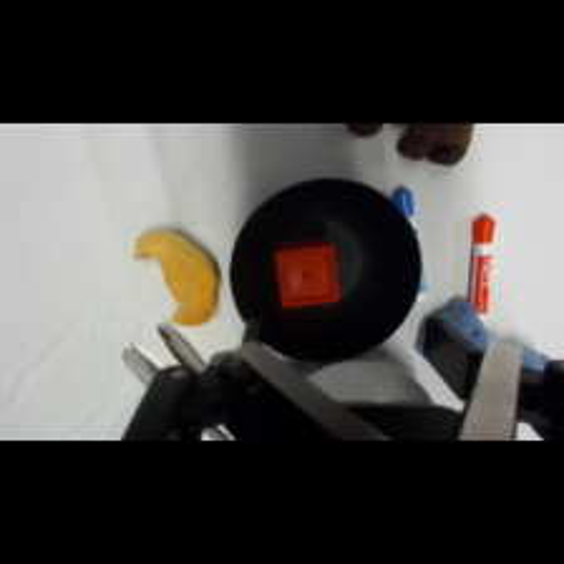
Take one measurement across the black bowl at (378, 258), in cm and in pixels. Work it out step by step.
Real span ≈ 17.5 cm
Opposite edges: (232, 270), (419, 270)
Apparent span = 419 − 232 = 187 px
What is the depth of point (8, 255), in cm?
33.5
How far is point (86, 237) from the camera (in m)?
0.331
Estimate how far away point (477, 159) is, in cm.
31.4
